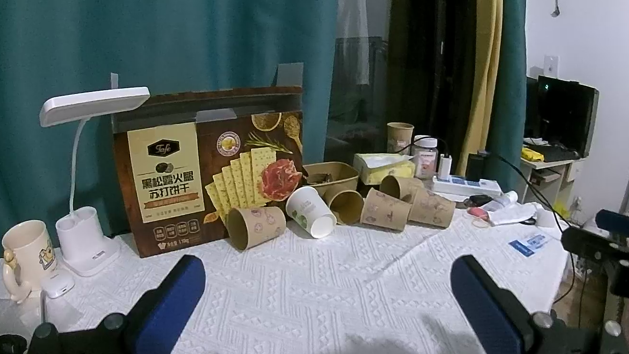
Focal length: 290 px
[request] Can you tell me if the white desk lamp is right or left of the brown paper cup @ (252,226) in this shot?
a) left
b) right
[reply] a
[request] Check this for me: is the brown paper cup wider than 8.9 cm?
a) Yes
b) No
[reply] b
